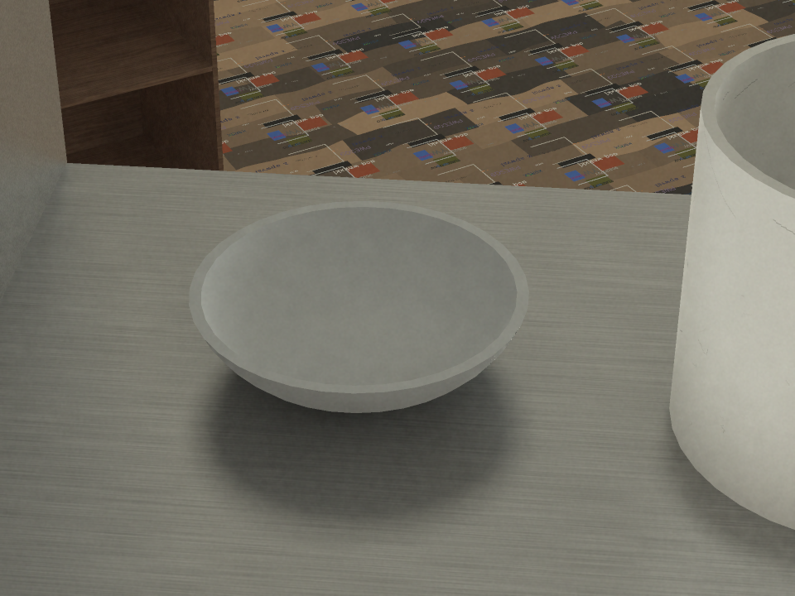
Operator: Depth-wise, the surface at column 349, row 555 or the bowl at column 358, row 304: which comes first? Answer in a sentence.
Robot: Measured from the camera, the closer of the surface at column 349, row 555 and the bowl at column 358, row 304 is the surface at column 349, row 555.
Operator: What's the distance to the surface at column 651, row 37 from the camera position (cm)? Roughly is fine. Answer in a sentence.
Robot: The depth at the surface at column 651, row 37 is 308cm.
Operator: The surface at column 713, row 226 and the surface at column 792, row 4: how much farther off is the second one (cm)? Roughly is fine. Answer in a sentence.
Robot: The distance from the camera to the surface at column 792, row 4 exceeds that to the surface at column 713, row 226 by 277cm.
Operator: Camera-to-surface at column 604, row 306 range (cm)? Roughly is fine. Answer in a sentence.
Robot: The surface at column 604, row 306 sits 50cm from the camera.
